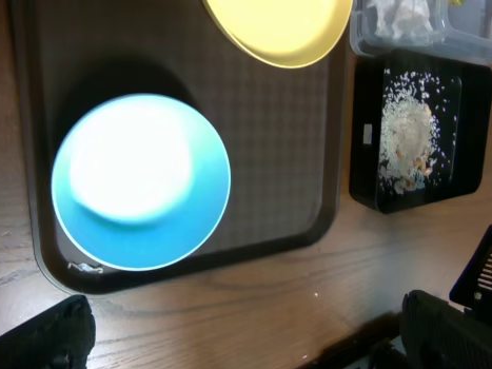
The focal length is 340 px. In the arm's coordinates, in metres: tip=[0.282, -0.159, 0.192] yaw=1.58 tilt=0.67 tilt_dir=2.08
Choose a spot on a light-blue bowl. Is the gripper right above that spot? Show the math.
Light-blue bowl: pixel (140, 181)
Spot straight below the gripper: (90, 200)
Offset right in the picture ≈ 0.038 m
Offset up in the picture ≈ 0.012 m
Picture right, in the arm's axes = (cos(yaw), sin(yaw)) = (cos(1.58), sin(1.58)) = (-0.009, 1.000)
Picture up, in the arm's axes = (-sin(yaw), cos(yaw)) = (-1.000, -0.009)
Move = offset right × picture right + offset up × picture up = 0.038 × (-0.009, 1.000) + 0.012 × (-1.000, -0.009) = (-0.012, 0.038) m
Goal = tip + move = (0.282, -0.159) + (-0.012, 0.038) = (0.270, -0.121) m
Distance to move = √((-0.012)² + 0.038²) = 0.040 m
Lined up (within 0.02 m)? 0.040 ≥ 0.02, so no
